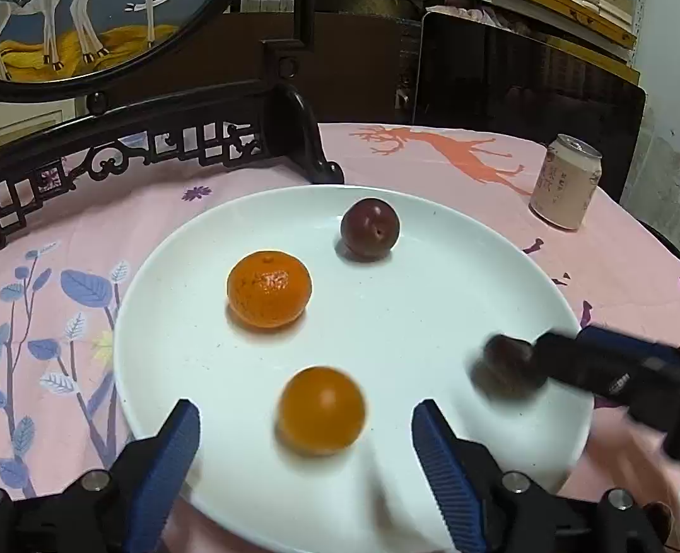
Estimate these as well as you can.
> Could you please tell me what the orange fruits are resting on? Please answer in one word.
Plate
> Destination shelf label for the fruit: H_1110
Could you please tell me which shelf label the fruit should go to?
Shelf label H_1110
> How far from the camera would you say the dark brown passion fruit at (510, 368) is, in cm? Number only.
17.9
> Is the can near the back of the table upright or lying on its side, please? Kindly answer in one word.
Upright
> Depth estimate for the smooth orange fruit at (322, 409), please. Give it in cm. Number only.
14.0
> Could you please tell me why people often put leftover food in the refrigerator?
The cold slows the growth of germs, so the food stays fresh for longer.
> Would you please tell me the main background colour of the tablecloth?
The tablecloth is mainly pink.
> Which is more close to camera, the spot at (462, 53) or the mandarin at (268, 287)?
mandarin at (268, 287)
> The drink can at (564, 182) or the dark red plum at (369, 229): which one is nearer the camera?
dark red plum
